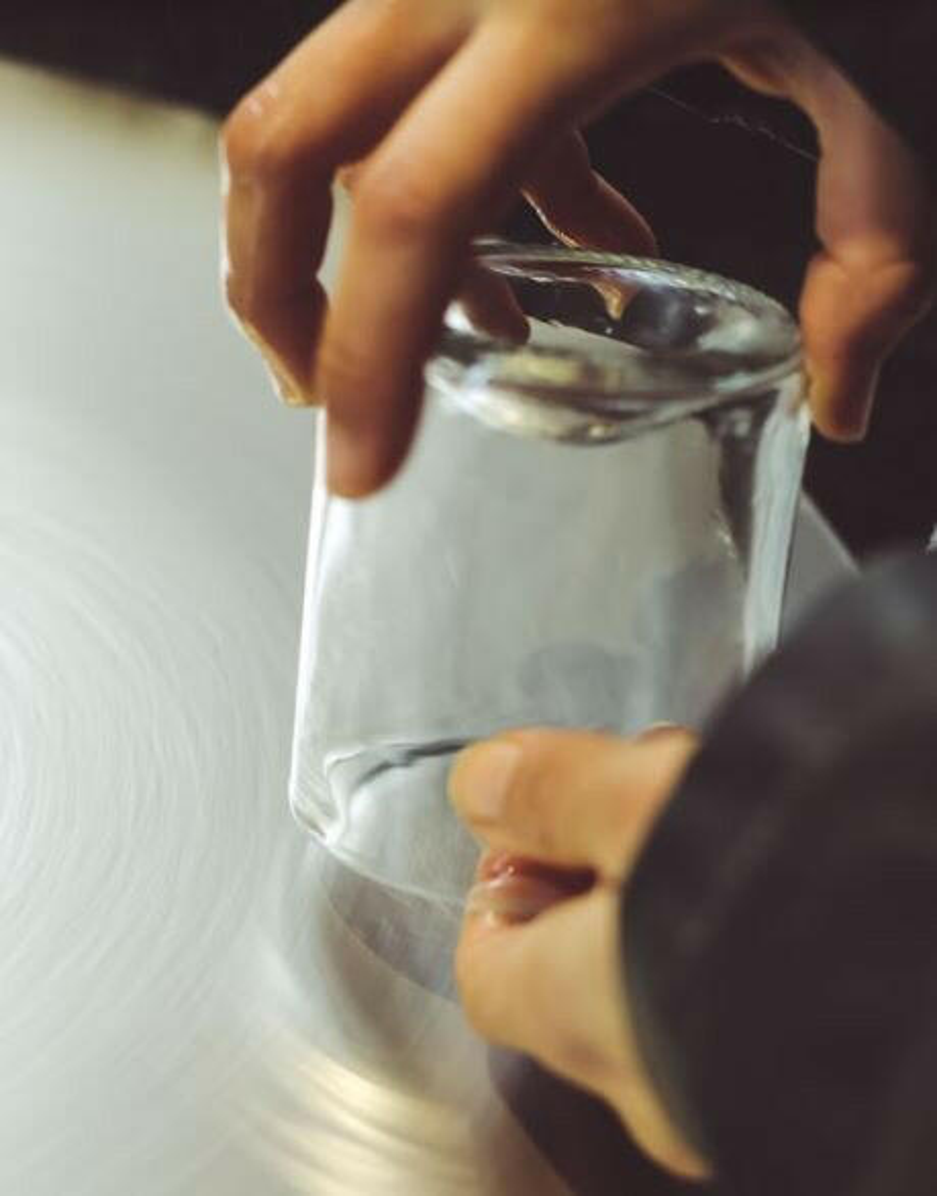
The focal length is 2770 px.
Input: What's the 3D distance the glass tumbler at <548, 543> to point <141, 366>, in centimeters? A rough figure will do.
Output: 15 cm
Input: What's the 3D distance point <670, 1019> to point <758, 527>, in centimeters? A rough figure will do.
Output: 11 cm
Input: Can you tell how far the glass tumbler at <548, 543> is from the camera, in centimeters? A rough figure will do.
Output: I'd estimate 42 cm.
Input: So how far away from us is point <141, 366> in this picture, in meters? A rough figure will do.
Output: Estimated at 0.55 m.
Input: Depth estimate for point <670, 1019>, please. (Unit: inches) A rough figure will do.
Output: About 13 in from the camera.
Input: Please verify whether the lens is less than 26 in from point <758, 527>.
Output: Yes
